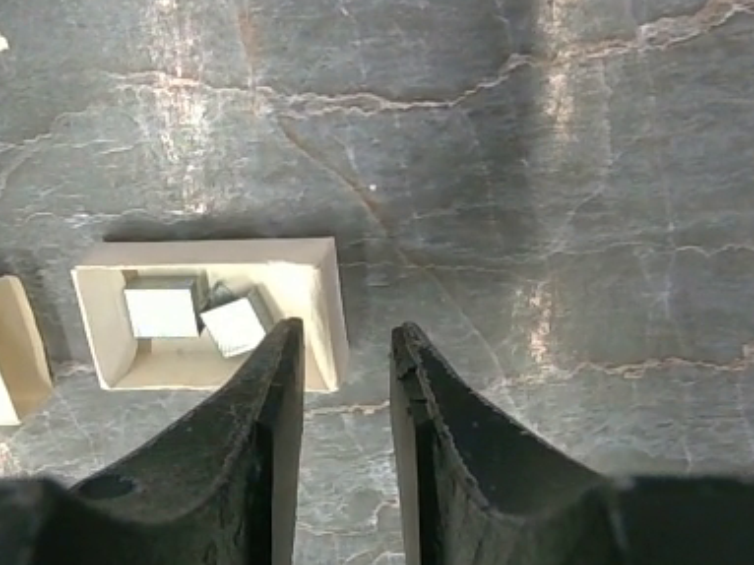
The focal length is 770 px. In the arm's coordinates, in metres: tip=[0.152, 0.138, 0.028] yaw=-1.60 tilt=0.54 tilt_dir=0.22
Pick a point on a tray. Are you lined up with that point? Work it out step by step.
Tray: pixel (314, 310)
Going straight down, the gripper lands at: (357, 298)
Error right in the image ≈ -0.008 m
Error up in the image ≈ 0.002 m
Image right, in the arm's axes = (cos(yaw), sin(yaw)) = (cos(-1.60), sin(-1.60)) = (-0.029, -1.000)
Image up, in the arm's axes = (-sin(yaw), cos(yaw)) = (1.000, -0.029)
Move = error right × image right + error up × image up = -0.008 × (-0.029, -1.000) + 0.002 × (1.000, -0.029) = (0.002, 0.008) m
New position = tip + move = (0.152, 0.138) + (0.002, 0.008) = (0.154, 0.146) m
Length of the move = √(0.002² + 0.008²) = 0.008 m
Lined up (within 0.02 m)? 0.008 < 0.02, so yes
